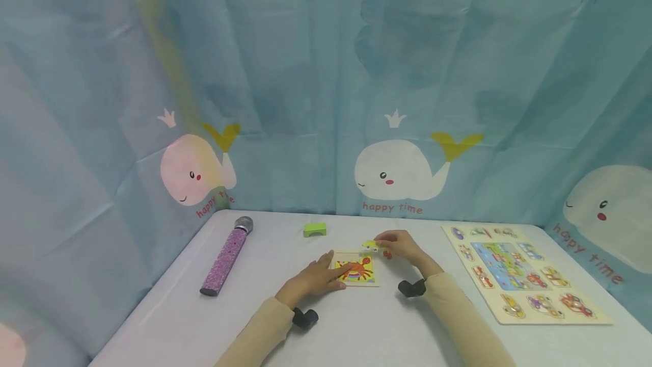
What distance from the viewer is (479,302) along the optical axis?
495 mm

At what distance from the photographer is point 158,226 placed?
1.739 ft

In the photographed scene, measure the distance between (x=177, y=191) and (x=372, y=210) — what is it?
0.542m

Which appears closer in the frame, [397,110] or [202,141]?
[397,110]

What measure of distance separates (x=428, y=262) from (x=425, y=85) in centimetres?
41.4

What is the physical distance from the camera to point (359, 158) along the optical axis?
25.10 inches

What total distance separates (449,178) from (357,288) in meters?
0.399

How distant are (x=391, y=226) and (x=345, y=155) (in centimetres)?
27.9

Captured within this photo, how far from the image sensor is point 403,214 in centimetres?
74.2

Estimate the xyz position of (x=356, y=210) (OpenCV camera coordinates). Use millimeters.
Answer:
(75, 95, 747)

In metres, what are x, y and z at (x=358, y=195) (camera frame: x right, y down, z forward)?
(0.078, 0.039, 0.706)

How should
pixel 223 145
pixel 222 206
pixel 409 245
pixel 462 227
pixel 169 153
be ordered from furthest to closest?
pixel 222 206 → pixel 462 227 → pixel 223 145 → pixel 169 153 → pixel 409 245

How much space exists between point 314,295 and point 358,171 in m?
0.360

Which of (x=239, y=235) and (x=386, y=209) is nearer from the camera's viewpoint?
(x=239, y=235)

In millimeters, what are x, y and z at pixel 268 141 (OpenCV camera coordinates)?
(-168, -122, 621)

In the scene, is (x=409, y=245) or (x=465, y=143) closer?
(x=409, y=245)

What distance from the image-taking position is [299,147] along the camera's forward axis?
62.7cm

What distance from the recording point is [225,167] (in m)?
0.677

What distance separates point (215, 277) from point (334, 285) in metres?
0.257

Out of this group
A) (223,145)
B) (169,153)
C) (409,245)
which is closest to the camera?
(409,245)

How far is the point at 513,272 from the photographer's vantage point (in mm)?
562

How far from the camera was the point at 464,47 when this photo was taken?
462mm

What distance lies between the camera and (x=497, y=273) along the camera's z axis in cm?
55.9
